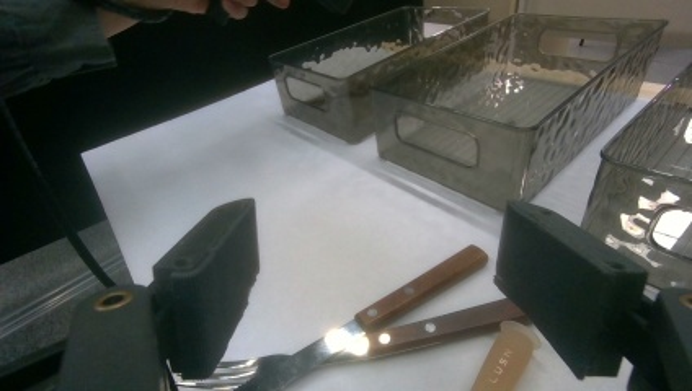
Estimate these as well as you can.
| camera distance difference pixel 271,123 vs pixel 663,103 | 22.4cm |
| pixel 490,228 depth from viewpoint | 26.8cm |
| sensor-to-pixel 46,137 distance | 113.5cm |
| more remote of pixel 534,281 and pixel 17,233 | Pixel 17,233 |
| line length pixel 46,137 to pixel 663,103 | 148.7cm |
